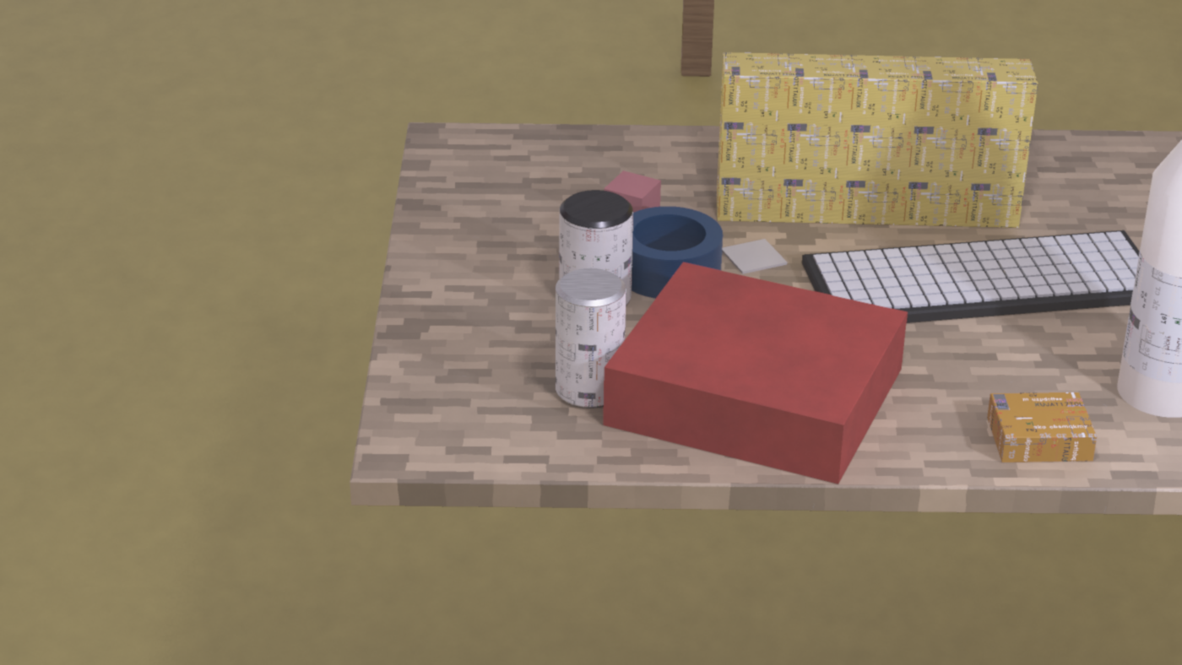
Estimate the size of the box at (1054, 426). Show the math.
Physical size ≈ 9.3 cm
Endpoints: (990, 428), (1093, 426)
Size in the image = √((1093 − 990)² + (428 − 426)²) = 103 px
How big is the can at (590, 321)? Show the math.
Physical size ≈ 13.4 cm
Endpoints: (590, 268), (590, 408)
Size in the image = 408 − 268 = 140 px
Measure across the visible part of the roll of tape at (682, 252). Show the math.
Physical size ≈ 9.2 cm
Endpoints: (632, 252), (721, 252)
Size in the image = 721 − 632 = 89 px
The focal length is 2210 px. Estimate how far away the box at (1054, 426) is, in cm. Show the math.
Distance = focal length × physical size ÷ size in the image = 2210 × 9.3 ÷ 103 = 199.5 cm
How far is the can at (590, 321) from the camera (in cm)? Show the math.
Distance = focal length × physical size ÷ size in the image = 2210 × 13.4 ÷ 140 = 211.5 cm
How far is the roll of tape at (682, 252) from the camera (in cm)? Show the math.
Distance = focal length × physical size ÷ size in the image = 2210 × 9.2 ÷ 89 = 228.4 cm
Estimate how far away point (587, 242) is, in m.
2.205
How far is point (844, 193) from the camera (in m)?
2.396
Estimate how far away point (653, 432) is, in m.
2.072
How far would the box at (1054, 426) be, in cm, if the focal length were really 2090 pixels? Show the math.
Distance = focal length × physical size ÷ size in the image = 2090 × 9.3 ÷ 103 = 188.7 cm
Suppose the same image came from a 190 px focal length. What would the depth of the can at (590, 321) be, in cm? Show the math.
Distance = focal length × physical size ÷ size in the image = 190 × 13.4 ÷ 140 = 18.2 cm
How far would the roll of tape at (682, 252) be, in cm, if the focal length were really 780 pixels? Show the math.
Distance = focal length × physical size ÷ size in the image = 780 × 9.2 ÷ 89 = 80.6 cm
